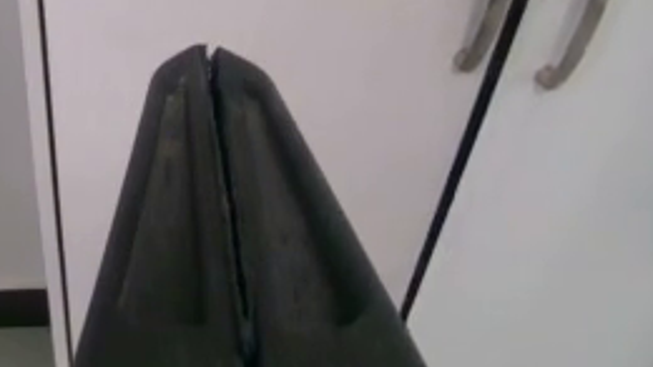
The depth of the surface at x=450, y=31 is 0.41 m.
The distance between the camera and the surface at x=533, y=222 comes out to 0.54 m.
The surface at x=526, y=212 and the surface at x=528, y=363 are 0.18 m apart.
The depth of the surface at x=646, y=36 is 0.44 m.
